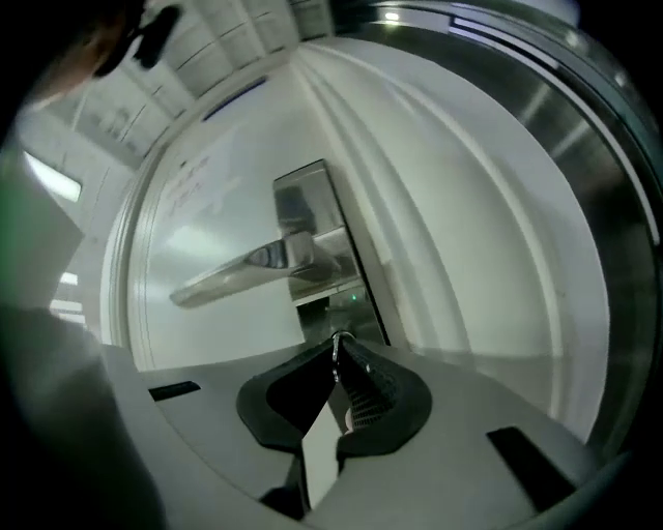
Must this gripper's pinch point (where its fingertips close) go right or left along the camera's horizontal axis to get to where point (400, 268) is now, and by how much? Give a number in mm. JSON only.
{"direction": "right", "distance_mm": 51}

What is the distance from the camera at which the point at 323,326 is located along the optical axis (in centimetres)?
12.6

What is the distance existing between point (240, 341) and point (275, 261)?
137mm

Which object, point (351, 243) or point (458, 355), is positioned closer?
point (458, 355)

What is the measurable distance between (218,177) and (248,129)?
13.2 cm

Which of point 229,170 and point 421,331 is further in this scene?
point 229,170

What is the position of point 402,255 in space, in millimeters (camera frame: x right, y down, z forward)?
(46, -6, 102)

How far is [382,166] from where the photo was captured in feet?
0.381

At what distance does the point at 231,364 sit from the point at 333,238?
0.195 metres

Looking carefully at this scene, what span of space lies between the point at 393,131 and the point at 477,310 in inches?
6.31

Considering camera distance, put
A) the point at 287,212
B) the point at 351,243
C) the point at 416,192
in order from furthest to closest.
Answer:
the point at 287,212 → the point at 351,243 → the point at 416,192

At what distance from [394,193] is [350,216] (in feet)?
0.164

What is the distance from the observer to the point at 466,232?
85mm

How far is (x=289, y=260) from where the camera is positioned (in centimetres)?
8.6

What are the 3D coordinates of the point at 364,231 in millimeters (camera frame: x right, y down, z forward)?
(27, -30, 144)

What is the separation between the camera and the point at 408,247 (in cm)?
10.1

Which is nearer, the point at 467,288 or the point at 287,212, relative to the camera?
the point at 467,288

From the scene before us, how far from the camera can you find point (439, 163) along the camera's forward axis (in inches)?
3.74

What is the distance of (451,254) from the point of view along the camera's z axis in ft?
0.291

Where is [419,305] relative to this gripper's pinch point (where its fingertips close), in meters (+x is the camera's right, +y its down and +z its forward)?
(0.062, -0.025, -0.013)

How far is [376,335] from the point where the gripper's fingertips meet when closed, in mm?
41

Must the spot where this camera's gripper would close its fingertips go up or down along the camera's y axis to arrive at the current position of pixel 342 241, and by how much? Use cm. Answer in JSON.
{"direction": "up", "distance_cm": 7.3}

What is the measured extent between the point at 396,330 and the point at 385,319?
0.043 feet

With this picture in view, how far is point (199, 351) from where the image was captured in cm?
16.8

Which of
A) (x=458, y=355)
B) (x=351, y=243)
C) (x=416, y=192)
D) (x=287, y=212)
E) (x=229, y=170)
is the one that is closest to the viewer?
(x=458, y=355)

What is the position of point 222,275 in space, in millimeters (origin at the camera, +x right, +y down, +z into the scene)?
(-74, 8, 89)

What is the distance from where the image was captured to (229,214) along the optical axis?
0.197 meters
